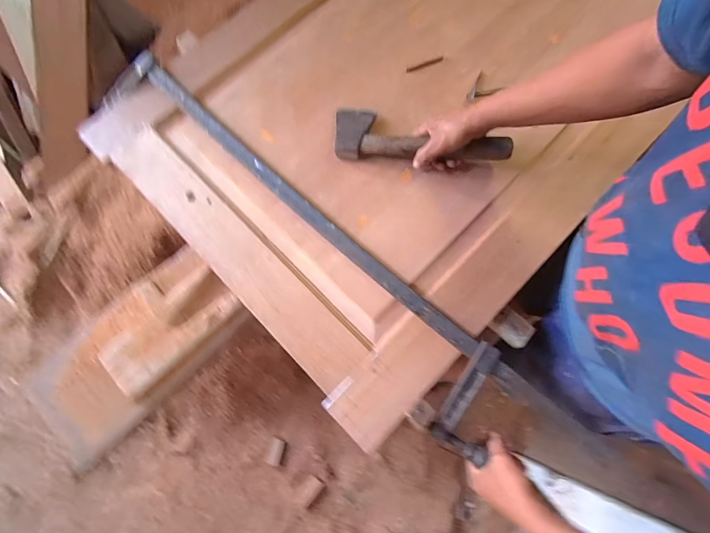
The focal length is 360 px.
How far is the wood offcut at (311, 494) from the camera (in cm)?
118.9
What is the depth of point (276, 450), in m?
1.20
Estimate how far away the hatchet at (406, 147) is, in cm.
65.4
